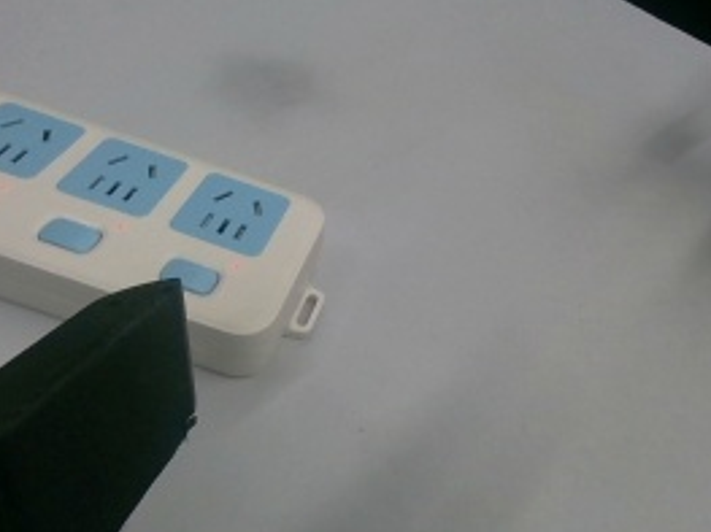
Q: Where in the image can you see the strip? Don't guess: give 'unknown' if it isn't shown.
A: (85, 211)
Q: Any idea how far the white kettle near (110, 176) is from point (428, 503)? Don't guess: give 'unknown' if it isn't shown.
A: unknown
